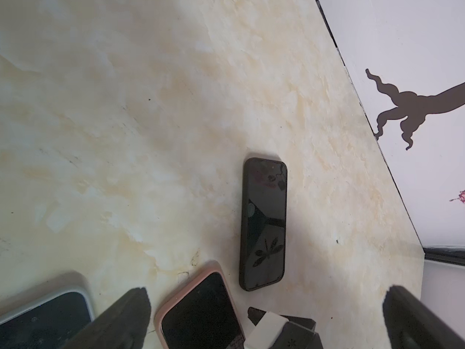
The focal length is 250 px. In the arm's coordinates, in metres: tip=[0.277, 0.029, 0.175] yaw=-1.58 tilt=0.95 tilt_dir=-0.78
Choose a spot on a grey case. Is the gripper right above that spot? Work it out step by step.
Grey case: pixel (12, 342)
Going straight down, the gripper lands at: (124, 248)
Offset right in the image: about -0.062 m
Offset up in the image: about -0.044 m
Image right, in the arm's axes = (cos(yaw), sin(yaw)) = (cos(-1.58), sin(-1.58)) = (-0.009, -1.000)
Image up, in the arm's axes = (-sin(yaw), cos(yaw)) = (1.000, -0.009)
Move = offset right * image right + offset up * image up = -0.062 * (-0.009, -1.000) + (-0.044) * (1.000, -0.009) = (-0.043, 0.062) m
New position = tip + move = (0.277, 0.029) + (-0.043, 0.062) = (0.234, 0.091) m
Length of the move = sqrt((-0.043)^2 + 0.062^2) = 0.075 m
Lined up (within 0.02 m)? 0.075 >= 0.02, so no
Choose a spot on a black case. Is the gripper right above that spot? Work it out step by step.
Black case: pixel (263, 224)
Going straight down, the gripper lands at: (124, 248)
Offset right in the image: about 0.159 m
Offset up in the image: about 0.010 m
Image right, in the arm's axes = (cos(yaw), sin(yaw)) = (cos(-1.58), sin(-1.58)) = (-0.009, -1.000)
Image up, in the arm's axes = (-sin(yaw), cos(yaw)) = (1.000, -0.009)
Move = offset right * image right + offset up * image up = 0.159 * (-0.009, -1.000) + 0.010 * (1.000, -0.009) = (0.009, -0.159) m
New position = tip + move = (0.277, 0.029) + (0.009, -0.159) = (0.286, -0.130) m
Length of the move = sqrt(0.009^2 + (-0.159)^2) = 0.159 m
Lined up (within 0.02 m)? 0.159 >= 0.02, so no
